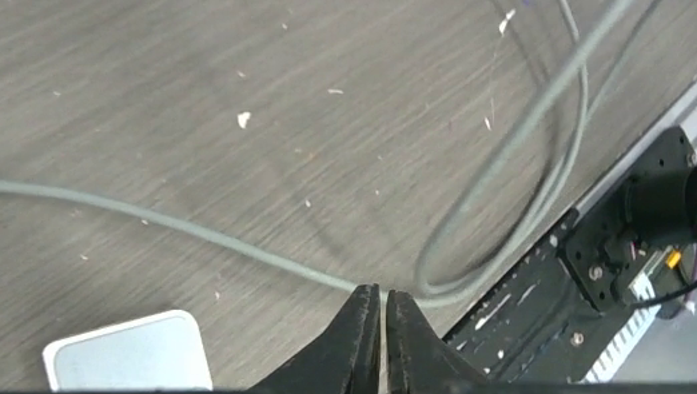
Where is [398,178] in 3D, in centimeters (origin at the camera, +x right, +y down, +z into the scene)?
(3.5, -1.2, 39.0)

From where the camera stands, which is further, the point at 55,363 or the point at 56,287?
the point at 56,287

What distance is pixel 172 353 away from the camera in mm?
292

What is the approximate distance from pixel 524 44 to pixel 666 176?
0.504 feet

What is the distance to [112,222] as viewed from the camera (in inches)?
12.25

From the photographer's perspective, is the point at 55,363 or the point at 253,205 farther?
the point at 253,205

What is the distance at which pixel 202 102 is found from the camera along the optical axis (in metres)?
0.34

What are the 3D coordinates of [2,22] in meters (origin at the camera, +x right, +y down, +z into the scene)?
(-0.172, -0.087, 0.304)

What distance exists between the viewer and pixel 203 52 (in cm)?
34.6

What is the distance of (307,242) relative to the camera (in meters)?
0.36

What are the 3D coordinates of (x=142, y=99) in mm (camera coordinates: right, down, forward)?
(-112, -53, 327)

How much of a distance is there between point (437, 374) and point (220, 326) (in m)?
0.26

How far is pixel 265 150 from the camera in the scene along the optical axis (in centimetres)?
35.3

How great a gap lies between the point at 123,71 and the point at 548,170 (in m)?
0.31

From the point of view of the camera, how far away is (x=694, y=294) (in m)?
0.50

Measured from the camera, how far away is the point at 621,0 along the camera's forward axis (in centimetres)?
51.3

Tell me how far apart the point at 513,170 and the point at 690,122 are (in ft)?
0.78

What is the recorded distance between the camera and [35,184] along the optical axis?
0.30m

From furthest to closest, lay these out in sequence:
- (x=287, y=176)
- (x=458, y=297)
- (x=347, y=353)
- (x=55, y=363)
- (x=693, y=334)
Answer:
(x=693, y=334) → (x=458, y=297) → (x=287, y=176) → (x=55, y=363) → (x=347, y=353)

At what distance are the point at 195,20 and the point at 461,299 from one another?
0.25 m

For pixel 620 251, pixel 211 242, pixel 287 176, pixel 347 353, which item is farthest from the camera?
pixel 620 251

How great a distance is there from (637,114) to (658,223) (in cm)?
12.2

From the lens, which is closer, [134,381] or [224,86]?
[134,381]
